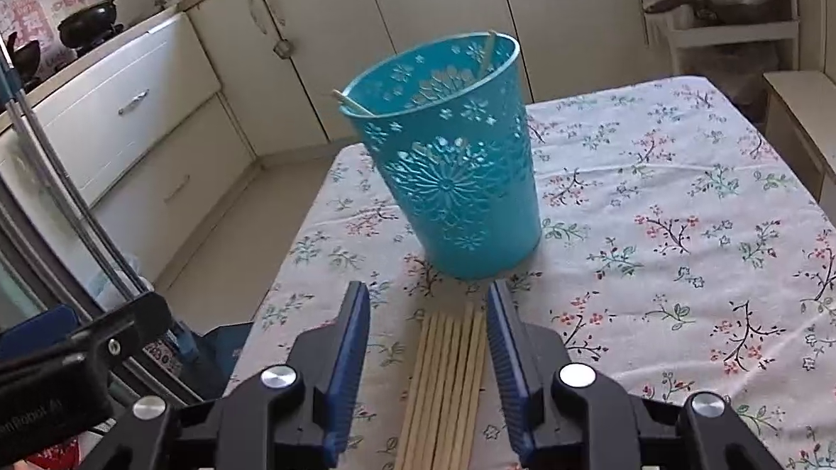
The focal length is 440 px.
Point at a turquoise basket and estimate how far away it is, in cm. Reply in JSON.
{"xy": [446, 137], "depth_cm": 25.5}
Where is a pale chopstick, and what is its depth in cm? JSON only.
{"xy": [414, 383], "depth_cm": 27.1}
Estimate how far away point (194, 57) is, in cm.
136.1
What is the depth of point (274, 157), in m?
1.665
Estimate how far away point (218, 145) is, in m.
1.500
